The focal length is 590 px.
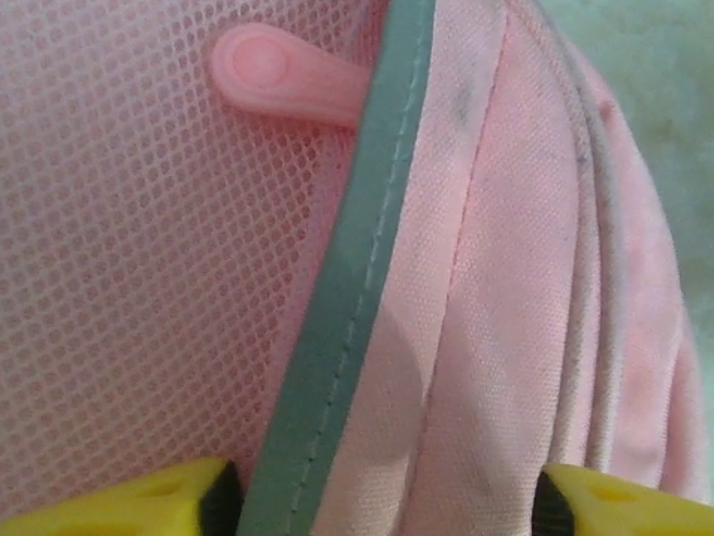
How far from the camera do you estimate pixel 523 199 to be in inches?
3.80

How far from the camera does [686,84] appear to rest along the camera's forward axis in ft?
0.927

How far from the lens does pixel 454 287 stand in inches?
3.52

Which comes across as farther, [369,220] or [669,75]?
[669,75]

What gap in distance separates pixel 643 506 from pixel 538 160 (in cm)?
5.5

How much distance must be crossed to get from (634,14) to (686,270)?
12.6 cm

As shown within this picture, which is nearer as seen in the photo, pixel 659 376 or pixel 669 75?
pixel 659 376

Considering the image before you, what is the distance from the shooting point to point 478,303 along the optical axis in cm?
9.3

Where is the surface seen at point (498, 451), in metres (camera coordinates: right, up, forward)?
(0.024, -0.031, 0.096)

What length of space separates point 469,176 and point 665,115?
0.772 feet

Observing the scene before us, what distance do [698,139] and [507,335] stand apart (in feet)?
0.822

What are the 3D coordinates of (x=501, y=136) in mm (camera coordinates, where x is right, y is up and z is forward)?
(23, 21, 93)

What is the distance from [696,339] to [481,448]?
0.774 ft

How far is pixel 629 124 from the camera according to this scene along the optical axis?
0.879ft

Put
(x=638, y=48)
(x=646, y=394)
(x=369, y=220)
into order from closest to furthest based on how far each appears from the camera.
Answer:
1. (x=369, y=220)
2. (x=646, y=394)
3. (x=638, y=48)

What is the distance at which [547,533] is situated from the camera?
8.5 cm

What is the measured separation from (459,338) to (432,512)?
0.029 metres

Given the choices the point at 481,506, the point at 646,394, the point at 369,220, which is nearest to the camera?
the point at 369,220

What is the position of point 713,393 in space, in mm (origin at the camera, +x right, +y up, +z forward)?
(178, -63, 282)

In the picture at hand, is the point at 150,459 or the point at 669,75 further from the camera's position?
the point at 669,75

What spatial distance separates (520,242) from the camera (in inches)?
3.80

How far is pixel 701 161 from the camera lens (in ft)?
0.932

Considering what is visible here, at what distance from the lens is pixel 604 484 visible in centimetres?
8.0
